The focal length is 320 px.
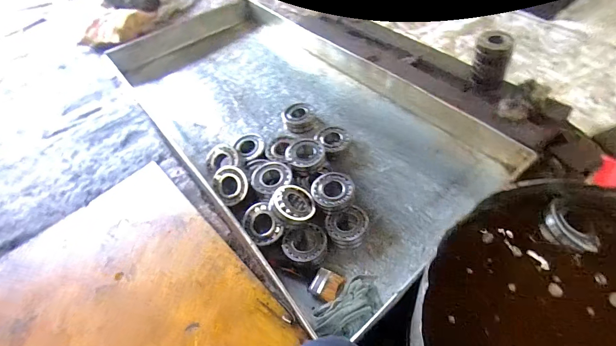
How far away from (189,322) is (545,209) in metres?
0.898

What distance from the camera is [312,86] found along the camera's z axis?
1.273 m

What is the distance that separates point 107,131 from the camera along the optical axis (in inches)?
56.39

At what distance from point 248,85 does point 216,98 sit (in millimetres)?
137

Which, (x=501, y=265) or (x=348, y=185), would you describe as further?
(x=348, y=185)

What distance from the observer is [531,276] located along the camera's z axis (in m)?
0.537

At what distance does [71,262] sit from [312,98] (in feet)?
3.186

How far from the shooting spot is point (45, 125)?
1461 millimetres

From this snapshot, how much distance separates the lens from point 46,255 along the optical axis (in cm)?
107.4

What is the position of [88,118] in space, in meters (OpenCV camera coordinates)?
(-0.971, -0.240, 1.493)

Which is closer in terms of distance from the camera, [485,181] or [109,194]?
[485,181]

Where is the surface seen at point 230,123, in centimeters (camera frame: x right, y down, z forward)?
(-27.5, -17.7, 118.3)

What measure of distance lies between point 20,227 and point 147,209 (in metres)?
0.466

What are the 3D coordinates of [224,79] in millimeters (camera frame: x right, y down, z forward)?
(-343, -385, 1365)

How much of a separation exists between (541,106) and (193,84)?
4.187 ft

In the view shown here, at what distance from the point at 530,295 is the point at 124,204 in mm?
1212

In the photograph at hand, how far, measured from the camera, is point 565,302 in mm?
505

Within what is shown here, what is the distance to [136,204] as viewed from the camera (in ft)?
3.812

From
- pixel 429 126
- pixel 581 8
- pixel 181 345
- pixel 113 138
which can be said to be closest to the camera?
pixel 181 345

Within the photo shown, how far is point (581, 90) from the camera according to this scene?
119.3cm

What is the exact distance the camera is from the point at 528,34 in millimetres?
1559

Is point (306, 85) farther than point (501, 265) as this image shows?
Yes

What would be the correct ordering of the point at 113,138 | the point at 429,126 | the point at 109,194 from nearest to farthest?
the point at 429,126 → the point at 109,194 → the point at 113,138
